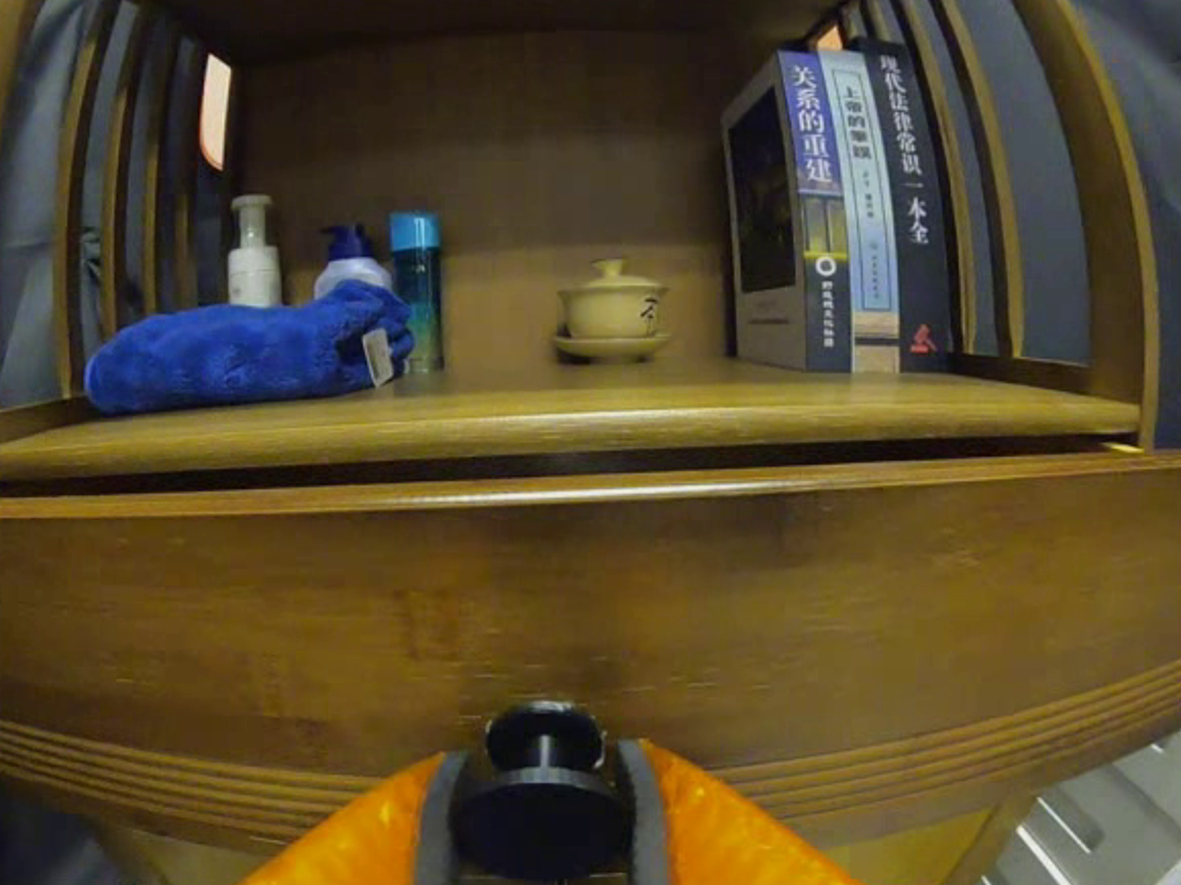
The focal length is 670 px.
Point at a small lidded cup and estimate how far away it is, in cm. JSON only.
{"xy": [612, 304], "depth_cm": 46.8}
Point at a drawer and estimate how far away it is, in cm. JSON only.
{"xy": [543, 616], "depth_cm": 16.5}
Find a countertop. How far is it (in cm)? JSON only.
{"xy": [543, 421], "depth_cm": 22.4}
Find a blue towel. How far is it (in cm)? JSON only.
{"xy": [241, 349], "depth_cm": 32.3}
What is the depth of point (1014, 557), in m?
0.162
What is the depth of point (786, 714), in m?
0.175
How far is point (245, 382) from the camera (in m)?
0.327
